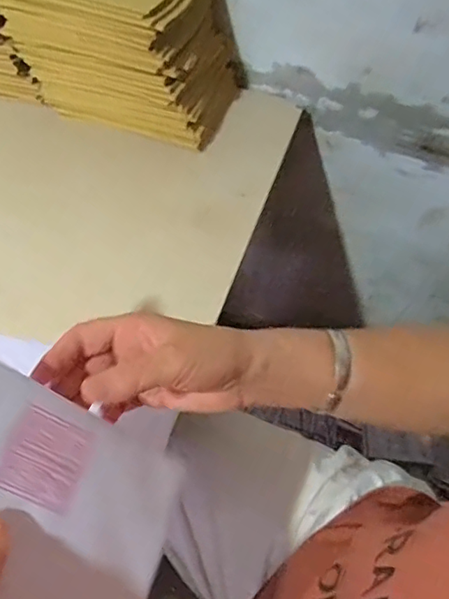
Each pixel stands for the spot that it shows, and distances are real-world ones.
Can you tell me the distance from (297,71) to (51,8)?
0.981ft

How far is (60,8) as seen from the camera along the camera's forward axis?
0.526 metres

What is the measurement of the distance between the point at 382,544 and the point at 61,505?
0.185 metres

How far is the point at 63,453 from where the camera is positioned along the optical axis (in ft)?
1.004

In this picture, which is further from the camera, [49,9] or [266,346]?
[49,9]

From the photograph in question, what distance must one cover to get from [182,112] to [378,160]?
299mm

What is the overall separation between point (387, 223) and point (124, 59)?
0.482m

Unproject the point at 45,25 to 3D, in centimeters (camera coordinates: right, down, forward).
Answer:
(-18.9, -28.9, 54.9)

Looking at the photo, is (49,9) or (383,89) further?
(383,89)

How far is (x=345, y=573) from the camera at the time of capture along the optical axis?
344 mm

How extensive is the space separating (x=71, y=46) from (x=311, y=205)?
0.446 meters

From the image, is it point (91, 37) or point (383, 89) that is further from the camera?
point (383, 89)

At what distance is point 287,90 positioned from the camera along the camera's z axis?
69.5cm

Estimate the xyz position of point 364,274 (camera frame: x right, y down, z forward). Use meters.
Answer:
(0.246, -0.045, 0.953)

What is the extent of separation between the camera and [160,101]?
1.905ft

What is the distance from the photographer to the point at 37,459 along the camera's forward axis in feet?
0.970

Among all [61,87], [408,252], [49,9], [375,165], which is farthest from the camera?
[408,252]

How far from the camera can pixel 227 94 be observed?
0.706m

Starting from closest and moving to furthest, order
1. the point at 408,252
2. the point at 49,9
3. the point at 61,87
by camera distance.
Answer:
the point at 49,9
the point at 61,87
the point at 408,252

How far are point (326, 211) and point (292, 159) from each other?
0.382 feet

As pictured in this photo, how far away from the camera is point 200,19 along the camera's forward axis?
631mm

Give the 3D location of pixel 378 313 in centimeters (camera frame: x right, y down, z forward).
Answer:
(28.3, 2.5, 100.6)

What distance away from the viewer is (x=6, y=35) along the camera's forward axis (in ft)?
1.883
